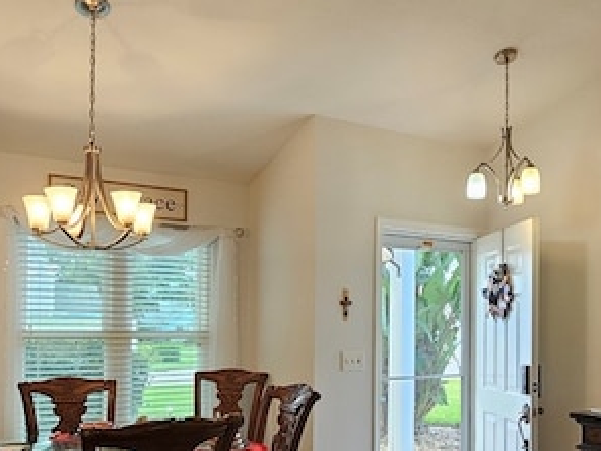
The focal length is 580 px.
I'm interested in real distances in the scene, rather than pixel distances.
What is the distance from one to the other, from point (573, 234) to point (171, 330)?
2.87 metres

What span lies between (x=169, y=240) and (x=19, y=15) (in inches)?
71.8

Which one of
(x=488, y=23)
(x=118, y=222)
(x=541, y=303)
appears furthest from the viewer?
(x=541, y=303)

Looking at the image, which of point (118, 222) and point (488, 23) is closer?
point (118, 222)

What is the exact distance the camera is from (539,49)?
3399mm

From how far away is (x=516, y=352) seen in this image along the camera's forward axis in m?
3.49

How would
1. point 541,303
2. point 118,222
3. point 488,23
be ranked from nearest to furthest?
point 118,222, point 488,23, point 541,303

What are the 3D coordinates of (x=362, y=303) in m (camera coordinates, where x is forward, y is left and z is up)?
(3.77, -0.41, -0.53)

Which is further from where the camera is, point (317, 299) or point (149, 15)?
point (317, 299)

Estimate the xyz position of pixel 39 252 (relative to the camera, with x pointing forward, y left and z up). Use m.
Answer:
(3.98, 1.72, -0.21)

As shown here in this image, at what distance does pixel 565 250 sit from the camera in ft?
12.3

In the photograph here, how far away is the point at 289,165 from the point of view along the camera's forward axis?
4.14 m

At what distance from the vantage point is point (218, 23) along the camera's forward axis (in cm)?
296

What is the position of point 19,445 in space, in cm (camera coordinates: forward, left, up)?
(292, 145, -114)

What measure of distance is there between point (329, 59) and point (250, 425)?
6.93 ft

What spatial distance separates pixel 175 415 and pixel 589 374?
9.47 feet

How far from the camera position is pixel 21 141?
392 centimetres

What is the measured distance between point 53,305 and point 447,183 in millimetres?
2866

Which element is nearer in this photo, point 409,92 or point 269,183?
point 409,92

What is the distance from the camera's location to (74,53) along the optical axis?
3114 mm

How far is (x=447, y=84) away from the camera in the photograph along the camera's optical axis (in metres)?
3.63

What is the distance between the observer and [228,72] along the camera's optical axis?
3.37m

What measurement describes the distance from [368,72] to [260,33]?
0.70 metres
